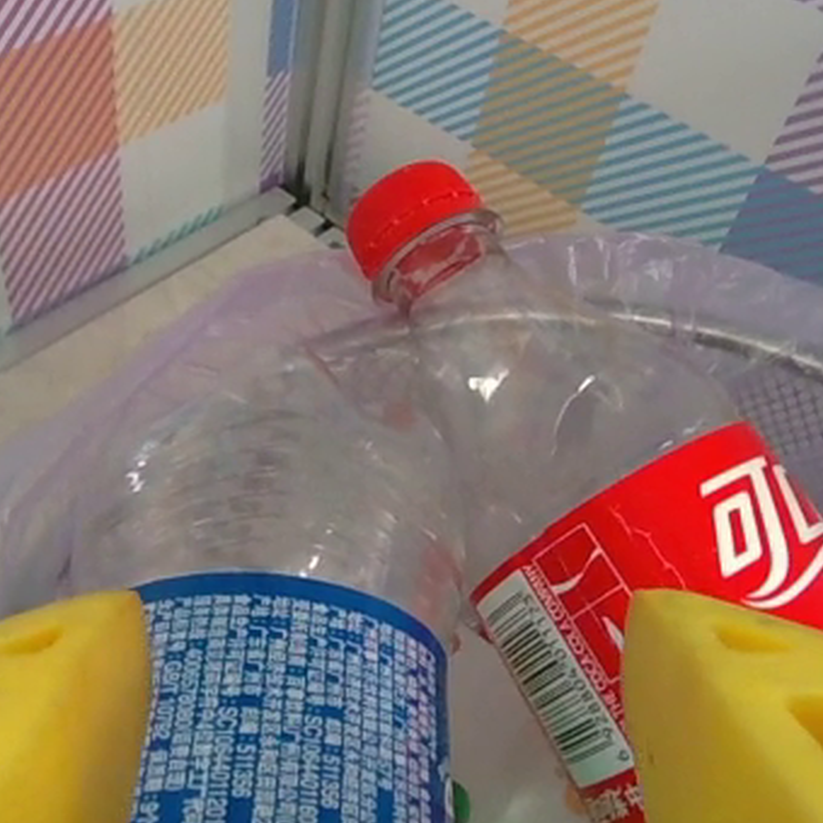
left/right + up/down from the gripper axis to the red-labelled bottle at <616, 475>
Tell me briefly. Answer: You'd move 3.9 cm right and 2.5 cm down.
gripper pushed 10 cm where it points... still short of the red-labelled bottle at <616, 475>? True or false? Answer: false
